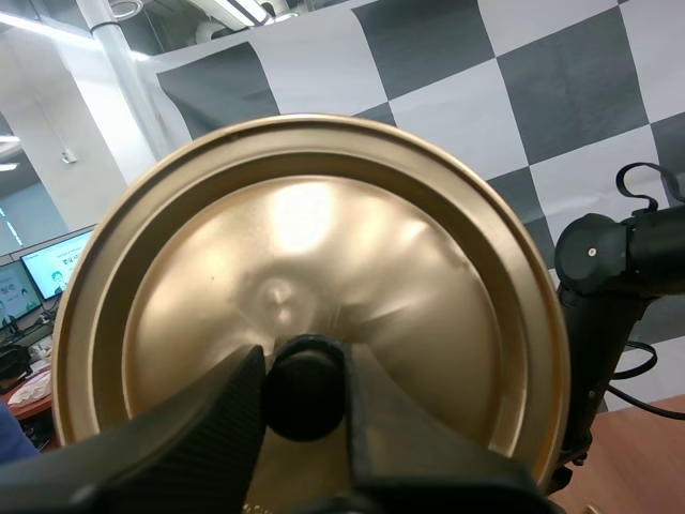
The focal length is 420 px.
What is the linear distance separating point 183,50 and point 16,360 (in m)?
2.585

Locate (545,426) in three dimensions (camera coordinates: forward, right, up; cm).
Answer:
(13.9, 6.6, -5.8)

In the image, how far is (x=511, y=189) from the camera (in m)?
0.605

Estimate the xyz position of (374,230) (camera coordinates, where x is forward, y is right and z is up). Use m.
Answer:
(0.152, 0.009, 0.009)

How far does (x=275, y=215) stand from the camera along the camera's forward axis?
153 mm

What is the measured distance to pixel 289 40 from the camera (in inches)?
23.66

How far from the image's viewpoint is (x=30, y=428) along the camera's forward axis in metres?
2.005

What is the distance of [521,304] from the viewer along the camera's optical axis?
0.143 meters

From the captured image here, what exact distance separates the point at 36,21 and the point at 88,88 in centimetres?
94.8

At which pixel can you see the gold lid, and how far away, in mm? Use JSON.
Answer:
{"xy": [322, 246], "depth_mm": 151}

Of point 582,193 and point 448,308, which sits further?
point 582,193

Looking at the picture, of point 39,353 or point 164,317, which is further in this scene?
point 39,353

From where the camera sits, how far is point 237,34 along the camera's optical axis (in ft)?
1.990

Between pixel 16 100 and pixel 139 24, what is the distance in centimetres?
144.2

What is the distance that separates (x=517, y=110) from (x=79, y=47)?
4.545m

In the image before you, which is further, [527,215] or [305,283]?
[527,215]

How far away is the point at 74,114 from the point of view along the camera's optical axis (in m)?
3.956

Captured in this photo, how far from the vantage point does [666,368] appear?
2.003 feet
